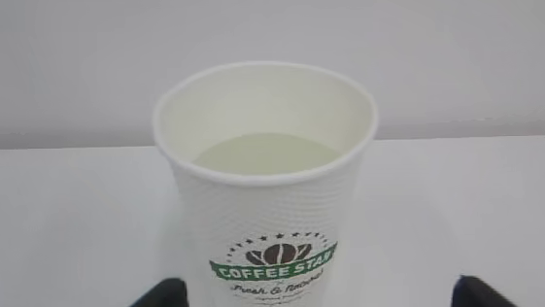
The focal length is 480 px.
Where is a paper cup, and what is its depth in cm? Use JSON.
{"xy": [264, 229], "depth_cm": 17.4}
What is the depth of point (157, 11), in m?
0.323
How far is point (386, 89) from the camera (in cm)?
38.5
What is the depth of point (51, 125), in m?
0.374
